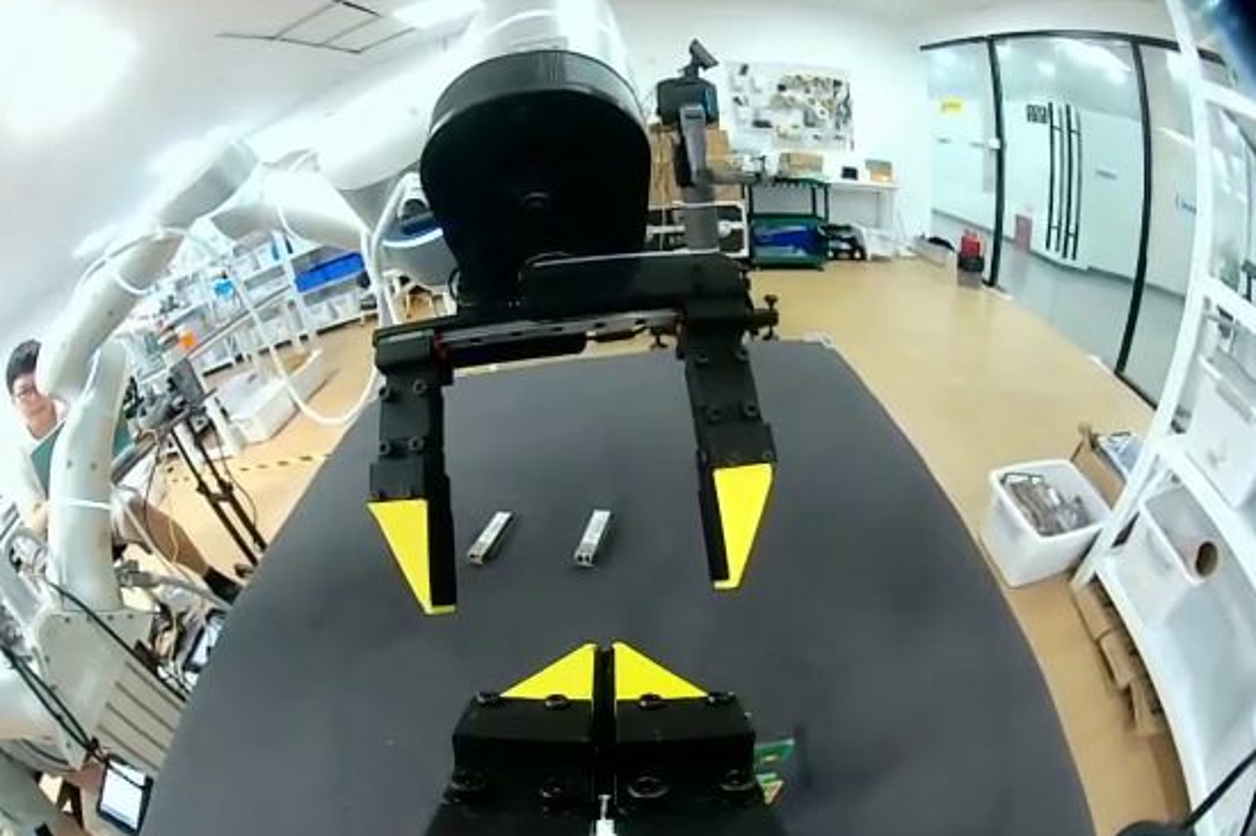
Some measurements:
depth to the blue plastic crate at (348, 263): 128.0 inches.
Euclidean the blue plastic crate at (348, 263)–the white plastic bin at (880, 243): 169.6 inches.
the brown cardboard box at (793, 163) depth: 110.6 inches.
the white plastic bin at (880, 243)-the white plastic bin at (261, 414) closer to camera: The white plastic bin at (261, 414).
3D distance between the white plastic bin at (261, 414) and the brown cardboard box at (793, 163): 155.3 inches.
